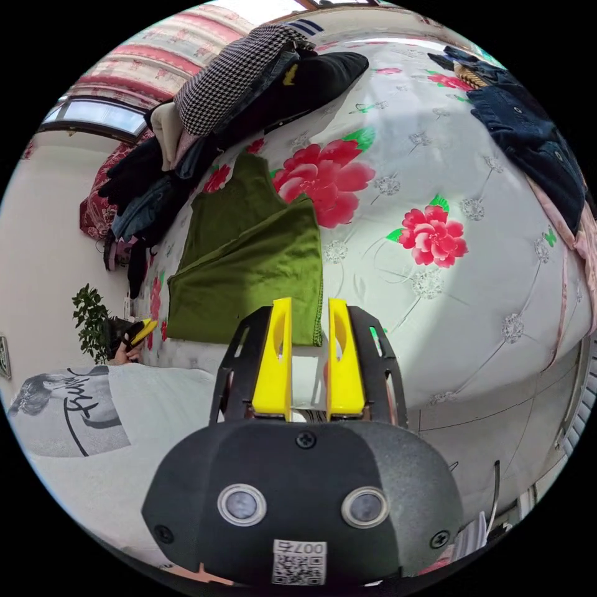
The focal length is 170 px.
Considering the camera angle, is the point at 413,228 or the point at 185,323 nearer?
the point at 413,228

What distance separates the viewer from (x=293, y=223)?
0.844 ft

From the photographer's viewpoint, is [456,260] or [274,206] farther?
[274,206]

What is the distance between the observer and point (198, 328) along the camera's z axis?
382 millimetres

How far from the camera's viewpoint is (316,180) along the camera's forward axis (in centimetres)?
24.9

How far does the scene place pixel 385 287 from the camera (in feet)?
0.62

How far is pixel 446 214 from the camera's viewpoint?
152mm

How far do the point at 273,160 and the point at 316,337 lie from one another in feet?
1.26

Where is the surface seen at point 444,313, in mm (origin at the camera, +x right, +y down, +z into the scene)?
(157, 8, 153)

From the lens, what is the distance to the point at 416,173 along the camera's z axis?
0.546 feet

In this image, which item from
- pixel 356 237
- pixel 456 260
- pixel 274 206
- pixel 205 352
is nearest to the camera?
pixel 456 260

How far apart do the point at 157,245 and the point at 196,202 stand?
45.6cm

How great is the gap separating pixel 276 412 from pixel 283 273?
8.98 inches

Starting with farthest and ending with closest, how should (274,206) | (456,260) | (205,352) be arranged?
1. (205,352)
2. (274,206)
3. (456,260)

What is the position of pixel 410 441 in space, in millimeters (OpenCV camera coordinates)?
(36, 45, 40)

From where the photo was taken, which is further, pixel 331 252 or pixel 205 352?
pixel 205 352

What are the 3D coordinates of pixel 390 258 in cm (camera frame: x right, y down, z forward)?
(10.6, -5.6, 18.9)

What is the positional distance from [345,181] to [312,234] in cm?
10.0

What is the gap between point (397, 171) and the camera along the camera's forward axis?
0.595 feet

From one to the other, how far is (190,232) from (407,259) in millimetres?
595

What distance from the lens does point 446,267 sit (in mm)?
153

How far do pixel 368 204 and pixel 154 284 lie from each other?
3.049ft

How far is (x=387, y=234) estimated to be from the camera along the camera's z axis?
0.19 metres
